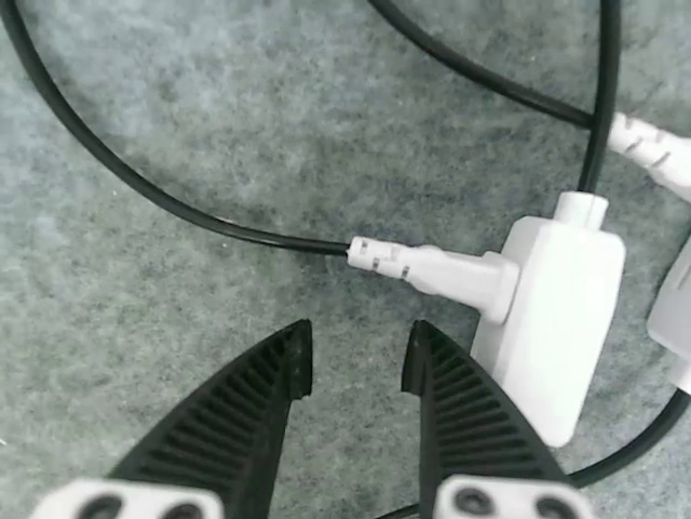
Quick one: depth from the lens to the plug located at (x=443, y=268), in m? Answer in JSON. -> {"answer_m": 0.116}
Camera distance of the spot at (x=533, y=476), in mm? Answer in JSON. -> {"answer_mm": 81}
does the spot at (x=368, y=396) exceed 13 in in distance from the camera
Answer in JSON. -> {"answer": false}
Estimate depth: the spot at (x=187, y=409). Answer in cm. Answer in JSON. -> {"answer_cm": 9.3}
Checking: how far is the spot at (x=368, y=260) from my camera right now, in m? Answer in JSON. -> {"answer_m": 0.120}
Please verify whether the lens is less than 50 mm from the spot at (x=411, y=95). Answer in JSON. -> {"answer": false}
